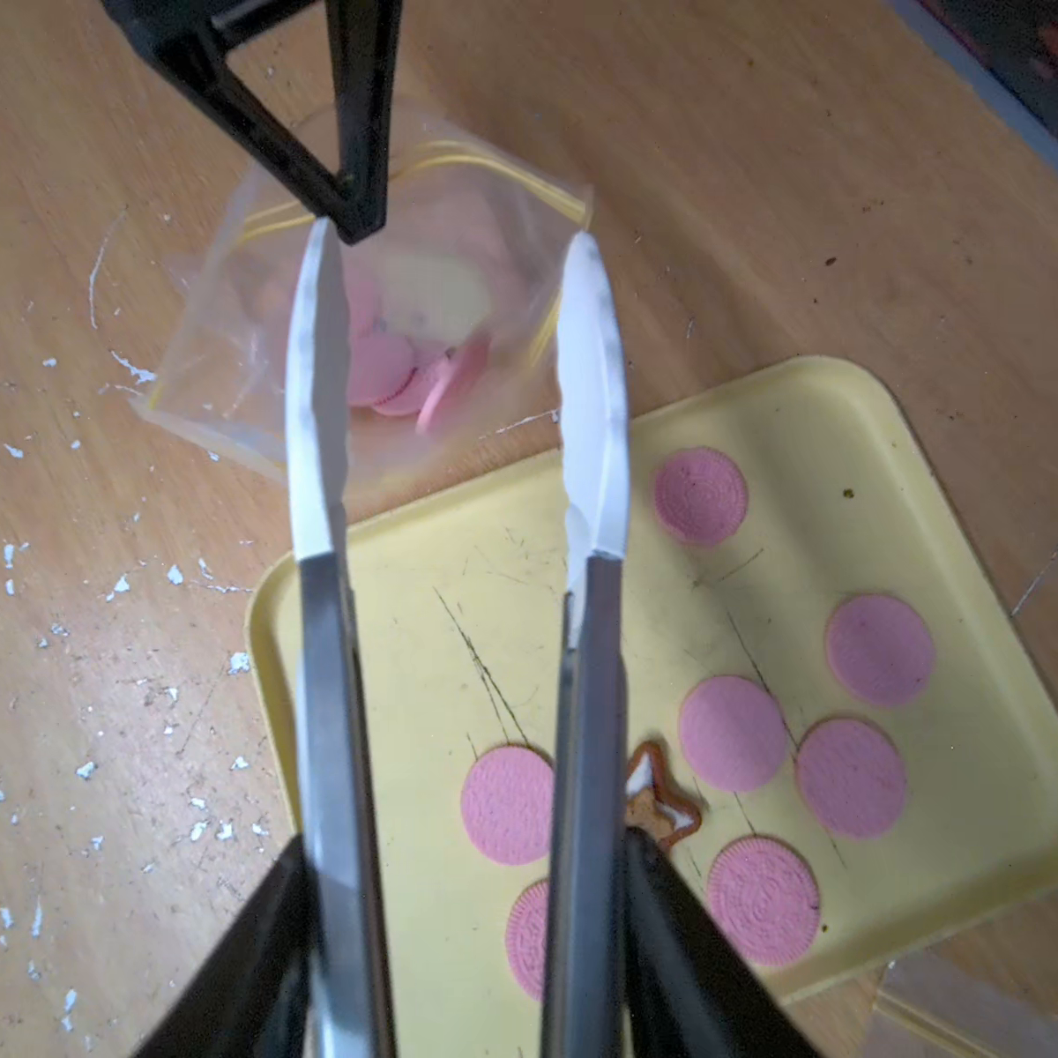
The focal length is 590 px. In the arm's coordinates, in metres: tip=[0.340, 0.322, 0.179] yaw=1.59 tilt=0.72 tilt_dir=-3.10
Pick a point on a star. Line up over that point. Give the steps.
Star: at (659, 806)
Where the gripper would land: (464, 754)
Offset right in the picture ≈ 0.078 m
Offset up in the picture ≈ -0.016 m
Picture right, in the arm's axes = (cos(yaw), sin(yaw)) = (cos(1.59), sin(1.59)) = (-0.019, 1.000)
Picture up, in the arm's axes = (-sin(yaw), cos(yaw)) = (-1.000, -0.019)
Move = offset right * picture right + offset up * picture up = 0.078 * (-0.019, 1.000) + (-0.016) * (-1.000, -0.019) = (0.015, 0.078) m
Goal = tip + move = (0.340, 0.322) + (0.015, 0.078) = (0.355, 0.400) m
Distance to move = sqrt(0.015^2 + 0.078^2) = 0.079 m
Lined up before moving (within 0.02 m)? 0.079 >= 0.02, so no
